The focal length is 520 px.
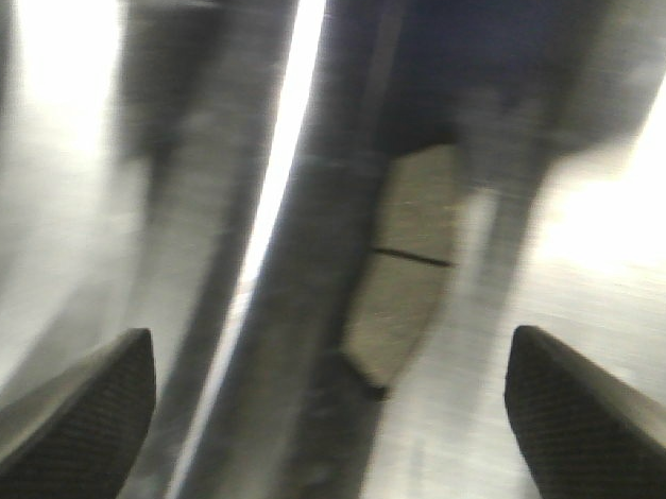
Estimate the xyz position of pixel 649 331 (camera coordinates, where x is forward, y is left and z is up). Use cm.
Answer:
(21.6, -12.8, -3.3)

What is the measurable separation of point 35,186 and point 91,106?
4.7 cm

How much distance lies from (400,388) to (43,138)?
0.206 m

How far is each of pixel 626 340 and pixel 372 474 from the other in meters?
0.118

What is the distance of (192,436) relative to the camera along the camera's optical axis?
24.0cm

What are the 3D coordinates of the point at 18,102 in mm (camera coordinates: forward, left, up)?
(260, 155, 73)

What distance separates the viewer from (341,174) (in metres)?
0.236

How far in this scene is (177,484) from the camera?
0.239 metres

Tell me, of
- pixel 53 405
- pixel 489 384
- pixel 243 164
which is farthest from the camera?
pixel 243 164

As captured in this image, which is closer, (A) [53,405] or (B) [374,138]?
(A) [53,405]

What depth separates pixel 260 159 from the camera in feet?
0.793

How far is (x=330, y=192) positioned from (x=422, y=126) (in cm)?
5.0

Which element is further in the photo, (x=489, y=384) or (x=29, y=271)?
(x=29, y=271)

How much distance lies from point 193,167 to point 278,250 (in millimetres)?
57

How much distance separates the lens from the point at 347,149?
0.775ft

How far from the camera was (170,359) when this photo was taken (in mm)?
244

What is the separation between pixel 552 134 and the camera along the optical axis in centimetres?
22.4

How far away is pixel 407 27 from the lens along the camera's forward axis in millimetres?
234

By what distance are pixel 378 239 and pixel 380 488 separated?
0.345ft

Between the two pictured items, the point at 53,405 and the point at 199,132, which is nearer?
the point at 53,405

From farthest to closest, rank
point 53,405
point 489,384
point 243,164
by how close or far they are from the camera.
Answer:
point 243,164, point 489,384, point 53,405

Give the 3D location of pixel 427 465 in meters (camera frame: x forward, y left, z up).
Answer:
(0.225, -0.039, -0.090)

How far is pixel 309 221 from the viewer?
9.35 inches
